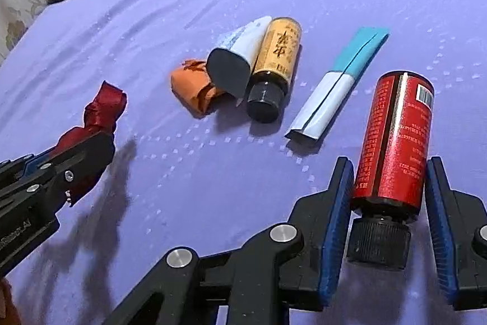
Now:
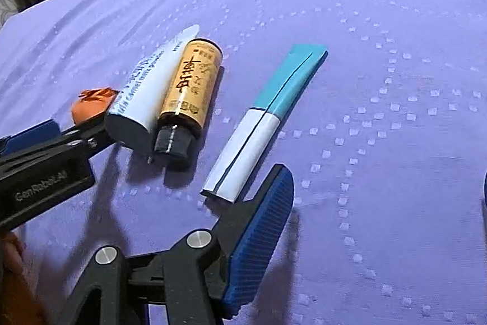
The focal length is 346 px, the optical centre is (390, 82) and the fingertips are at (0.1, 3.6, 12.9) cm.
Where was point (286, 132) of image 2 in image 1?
[358, 91]
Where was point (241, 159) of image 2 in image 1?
[324, 107]
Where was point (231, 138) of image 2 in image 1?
[312, 95]
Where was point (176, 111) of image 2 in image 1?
[270, 70]
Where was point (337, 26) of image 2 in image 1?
[394, 16]
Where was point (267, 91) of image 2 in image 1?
[342, 59]
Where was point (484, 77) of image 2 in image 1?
out of view
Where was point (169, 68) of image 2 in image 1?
[257, 39]
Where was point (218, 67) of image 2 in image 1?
[299, 43]
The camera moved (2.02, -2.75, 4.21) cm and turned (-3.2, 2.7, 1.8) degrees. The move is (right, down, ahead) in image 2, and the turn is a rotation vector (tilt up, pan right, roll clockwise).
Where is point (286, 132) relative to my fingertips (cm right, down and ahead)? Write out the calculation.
Match in image 1: (358, 91)
Lens distortion: small
Corrected for the turn = (358, 91) rotated by (3.2, -2.7, -1.8) degrees = (341, 73)
Disparity in y = 73 - 132 = -59 px
Pixels from centre = 73 - 82 = -9 px
Depth = (focal length * move down - pixels from centre * move ahead) / disparity = (346 * (-2.75) - (-9) * 4.21) / (-59) = (-951.5 - (-37.89)) / (-59) = -913.61 / (-59) = 15.5 cm
Right of the camera ~ -4.8 cm
Down from the camera ~ 2.3 cm
Offset = (right, down, depth) - fingertips = (-4.8, 2.3, 15.5) - (0.1, 3.6, 12.9) = (-4.9, -1.3, 2.6) cm
Is that point where the fingertips would close? no
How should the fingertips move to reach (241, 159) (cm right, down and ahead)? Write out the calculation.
Match in image 1: (324, 107)
Lens distortion: too large to triangulate
Depth ~ 13.1 cm
Right of the camera ~ -6.1 cm
Down from the camera ~ 3.2 cm
Offset = (right, down, depth) - fingertips = (-6.1, 3.2, 13.1) - (0.1, 3.6, 12.9) = (-6.2, -0.4, 0.2) cm
Is that point where the fingertips would close? no
